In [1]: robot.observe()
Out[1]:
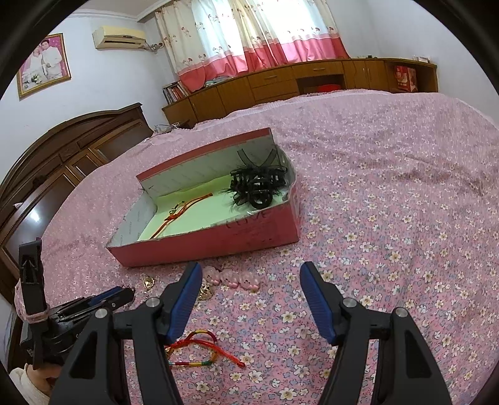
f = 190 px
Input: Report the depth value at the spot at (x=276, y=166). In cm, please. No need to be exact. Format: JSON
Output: {"result_cm": 27}
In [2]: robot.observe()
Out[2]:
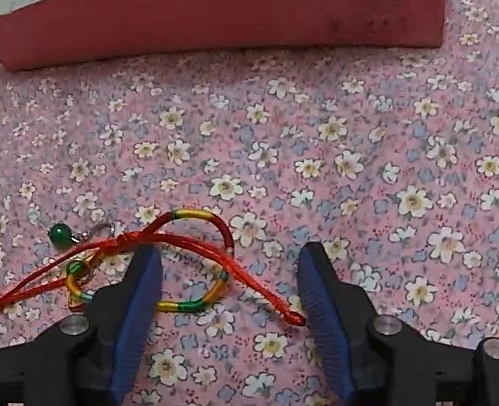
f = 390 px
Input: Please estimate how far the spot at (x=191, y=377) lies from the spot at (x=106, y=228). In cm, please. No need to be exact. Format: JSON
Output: {"result_cm": 7}
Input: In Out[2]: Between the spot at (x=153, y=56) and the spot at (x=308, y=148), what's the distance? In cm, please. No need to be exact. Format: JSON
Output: {"result_cm": 10}
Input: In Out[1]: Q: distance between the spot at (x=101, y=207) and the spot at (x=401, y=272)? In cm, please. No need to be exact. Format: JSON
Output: {"result_cm": 78}
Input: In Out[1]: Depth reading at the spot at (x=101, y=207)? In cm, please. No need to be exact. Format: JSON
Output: {"result_cm": 53}
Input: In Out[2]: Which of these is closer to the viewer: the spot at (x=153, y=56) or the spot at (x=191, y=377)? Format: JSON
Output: {"result": "spot at (x=191, y=377)"}
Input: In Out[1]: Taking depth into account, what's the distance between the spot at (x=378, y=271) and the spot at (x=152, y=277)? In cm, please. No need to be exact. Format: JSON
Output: {"result_cm": 26}
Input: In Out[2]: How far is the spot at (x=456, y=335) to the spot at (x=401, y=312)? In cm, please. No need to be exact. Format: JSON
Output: {"result_cm": 2}
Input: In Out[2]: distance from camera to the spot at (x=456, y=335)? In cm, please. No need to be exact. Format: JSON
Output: {"result_cm": 10}
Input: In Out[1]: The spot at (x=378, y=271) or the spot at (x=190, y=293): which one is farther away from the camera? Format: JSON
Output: {"result": "spot at (x=378, y=271)"}
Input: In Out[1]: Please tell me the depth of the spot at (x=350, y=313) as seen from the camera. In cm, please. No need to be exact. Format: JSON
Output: {"result_cm": 7}
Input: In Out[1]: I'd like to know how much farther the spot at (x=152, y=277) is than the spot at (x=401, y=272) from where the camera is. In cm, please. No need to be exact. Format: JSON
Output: {"result_cm": 10}
